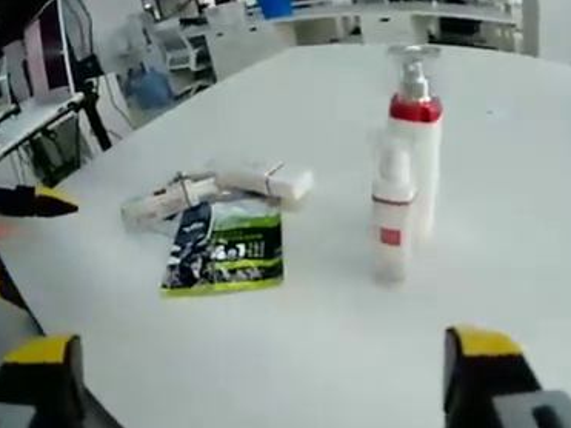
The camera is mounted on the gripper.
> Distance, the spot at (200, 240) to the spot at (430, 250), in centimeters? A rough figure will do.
Close to 22 centimeters.
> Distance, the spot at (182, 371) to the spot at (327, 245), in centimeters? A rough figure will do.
Close to 17 centimeters.
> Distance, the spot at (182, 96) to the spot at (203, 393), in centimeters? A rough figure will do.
Close to 366 centimeters.
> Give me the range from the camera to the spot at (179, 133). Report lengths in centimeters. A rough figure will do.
Looks like 59 centimeters.
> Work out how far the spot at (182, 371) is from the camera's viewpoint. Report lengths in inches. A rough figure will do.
Approximately 8 inches.
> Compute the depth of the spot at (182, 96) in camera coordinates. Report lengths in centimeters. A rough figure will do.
Looks like 336 centimeters.
